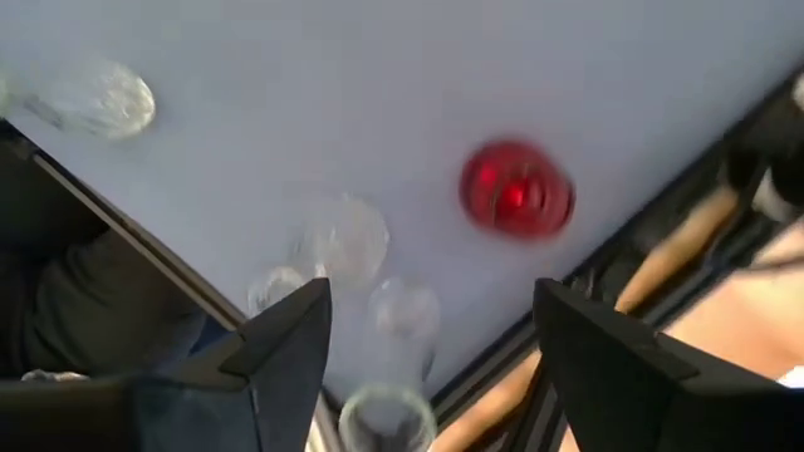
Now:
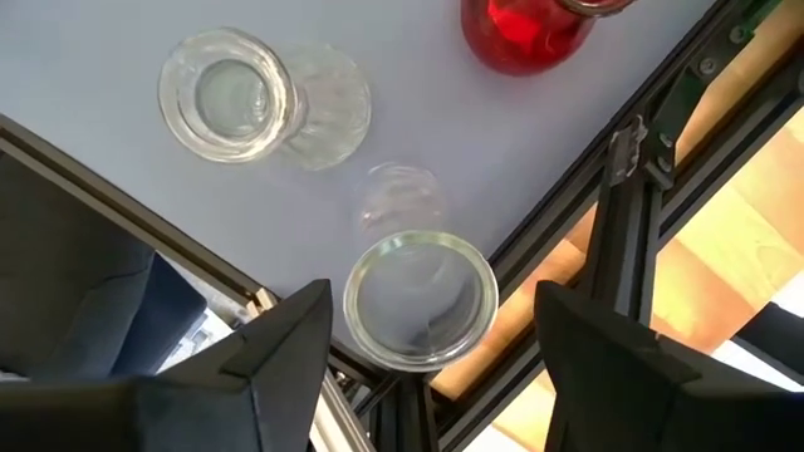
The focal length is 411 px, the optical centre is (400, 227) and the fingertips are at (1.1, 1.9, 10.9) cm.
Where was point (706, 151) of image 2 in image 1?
[641, 309]
